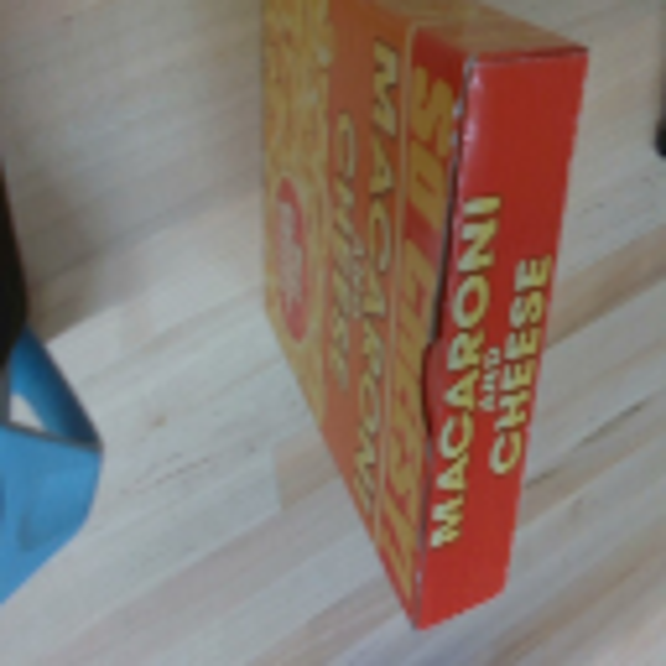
| the spot at (143,59) depth estimate (cm) | 26.4 |
| est. distance the spot at (189,65) to the box at (418,314) (cm) | 14.6 |
| the box at (418,314)-the spot at (595,626) closer to camera | box at (418,314) |
| nearest to cam (the spot at (189,65)|the spot at (179,590)) | spot at (189,65) |
